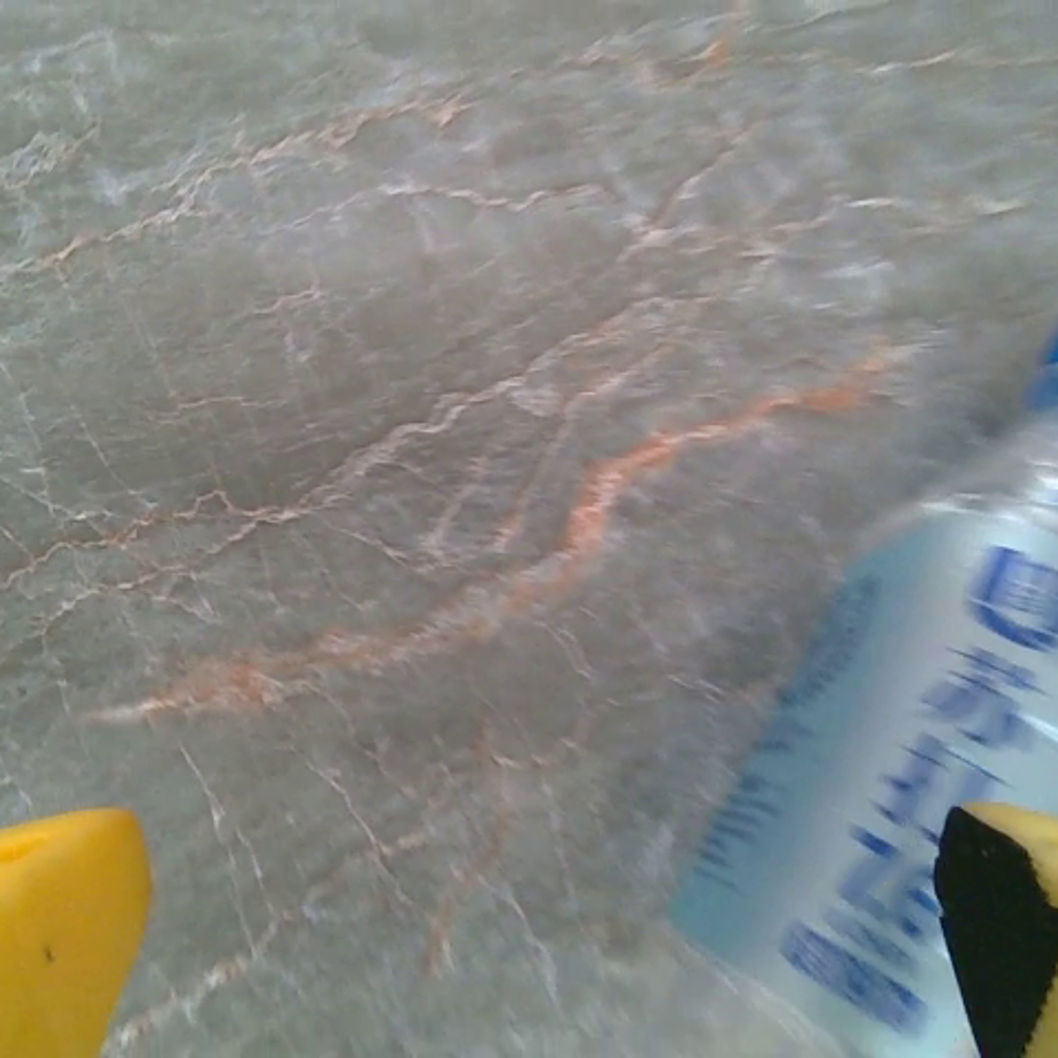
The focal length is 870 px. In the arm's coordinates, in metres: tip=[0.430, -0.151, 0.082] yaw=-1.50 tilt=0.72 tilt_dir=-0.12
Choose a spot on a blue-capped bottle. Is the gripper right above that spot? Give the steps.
Blue-capped bottle: pixel (973, 704)
Where the gripper would land: (474, 811)
Gap right in the image ≈ 0.062 m
Gap up in the image ≈ 0.017 m
Image right, in the arm's axes = (cos(yaw), sin(yaw)) = (cos(-1.50), sin(-1.50)) = (0.071, -0.997)
Image up, in the arm's axes = (-sin(yaw), cos(yaw)) = (0.997, 0.071)
Move = gap right × image right + gap up × image up = 0.062 × (0.071, -0.997) + 0.017 × (0.997, 0.071) = (0.021, -0.061) m
New position = tip + move = (0.430, -0.151) + (0.021, -0.061) = (0.451, -0.212) m
Distance to move = √(0.021² + (-0.061)²) = 0.065 m
Lined up (within 0.02 m)? 0.065 ≥ 0.02, so no
